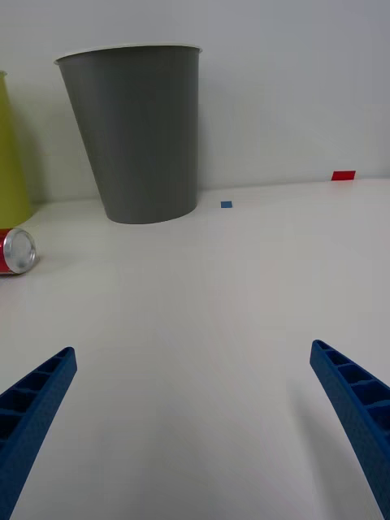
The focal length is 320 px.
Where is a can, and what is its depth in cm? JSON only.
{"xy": [16, 250], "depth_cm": 35.5}
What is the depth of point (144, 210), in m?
0.477
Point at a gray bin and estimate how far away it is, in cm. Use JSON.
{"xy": [138, 135], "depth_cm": 42.3}
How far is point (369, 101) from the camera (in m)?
0.567
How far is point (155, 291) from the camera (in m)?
0.313
